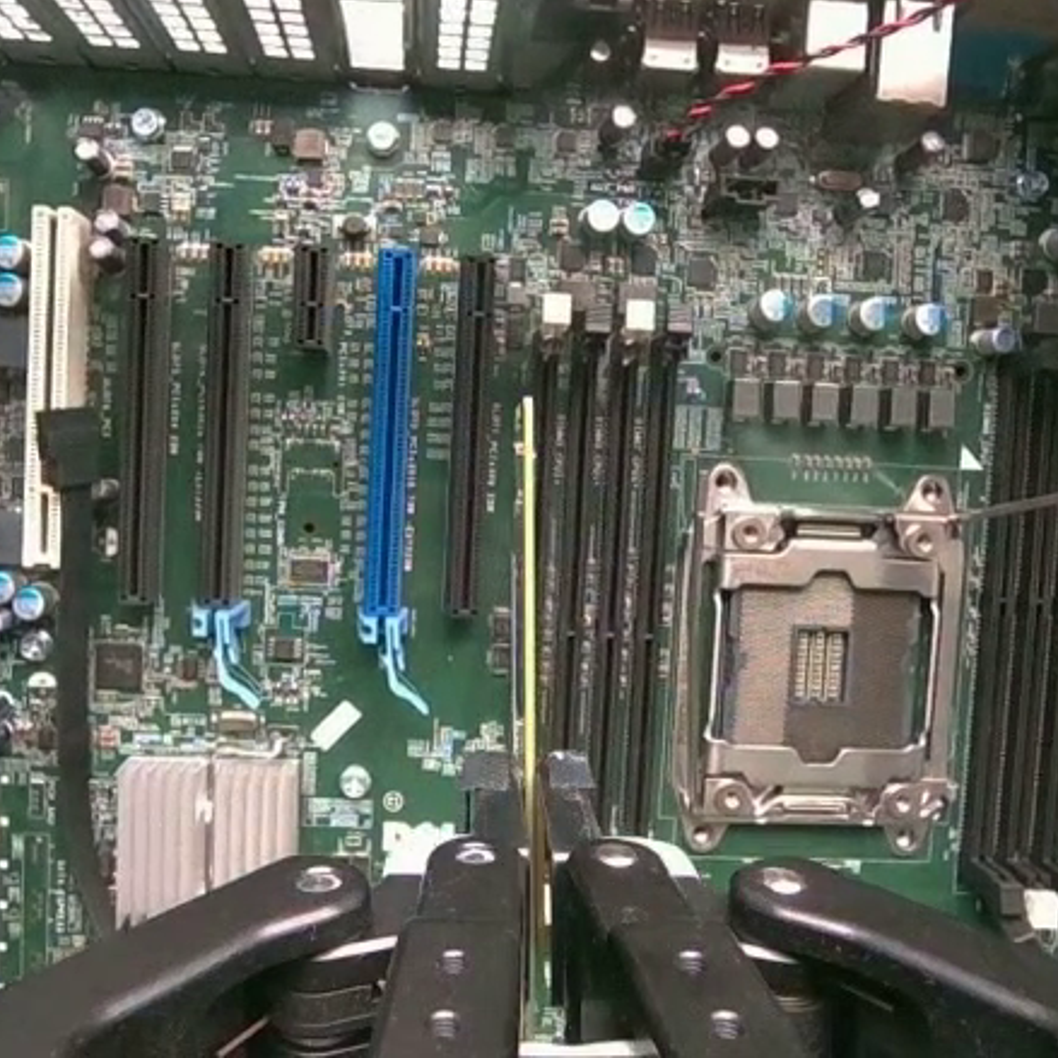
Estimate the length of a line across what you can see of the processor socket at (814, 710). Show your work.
True size ≈ 8.4 cm
Edge pixels: (809, 823), (825, 508)
Size in pixels = √((825 − 809)² + (823 − 508)²) = 315 px
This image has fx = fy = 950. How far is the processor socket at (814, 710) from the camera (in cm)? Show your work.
Distance from the camera = focal length × true size ÷ size in pixels = 950 × 8.4 ÷ 315 = 25.3 cm
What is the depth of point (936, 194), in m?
0.249
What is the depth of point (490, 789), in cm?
14.1
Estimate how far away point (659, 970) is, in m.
0.084
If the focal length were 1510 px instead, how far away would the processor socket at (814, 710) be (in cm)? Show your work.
Distance from the camera = focal length × true size ÷ size in pixels = 1510 × 8.4 ÷ 315 = 40.3 cm
